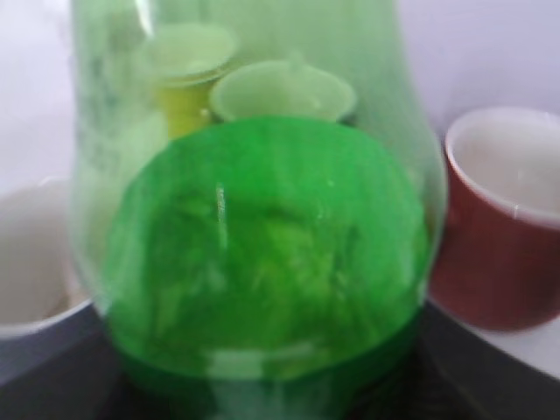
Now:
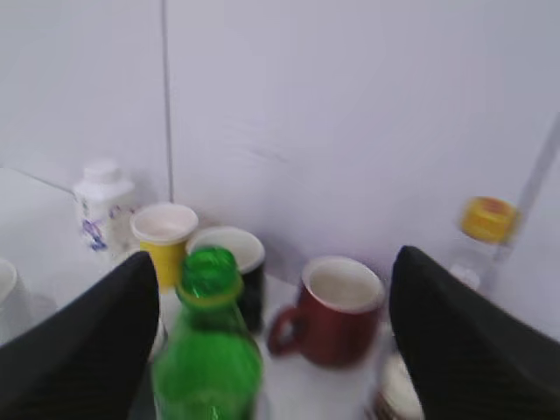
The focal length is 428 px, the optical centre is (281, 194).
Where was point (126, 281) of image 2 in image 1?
on the gripper
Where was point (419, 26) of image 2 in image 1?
out of view
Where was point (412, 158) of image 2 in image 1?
out of view
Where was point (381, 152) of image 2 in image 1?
out of view
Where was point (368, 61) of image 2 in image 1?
out of view
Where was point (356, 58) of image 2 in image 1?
out of view
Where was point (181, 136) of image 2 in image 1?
out of view
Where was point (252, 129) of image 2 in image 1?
out of view
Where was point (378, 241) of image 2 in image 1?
out of view
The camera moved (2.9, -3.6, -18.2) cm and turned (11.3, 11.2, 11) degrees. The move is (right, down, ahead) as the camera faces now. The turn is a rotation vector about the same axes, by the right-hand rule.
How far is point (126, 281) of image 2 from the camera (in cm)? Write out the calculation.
Same point in image 1: it moves with the camera, so can't triangulate
Estimated depth ≈ 9.9 cm
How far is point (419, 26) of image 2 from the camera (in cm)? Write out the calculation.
Same point in image 1: out of view, so can't triangulate
Estimated depth ≈ 36.3 cm
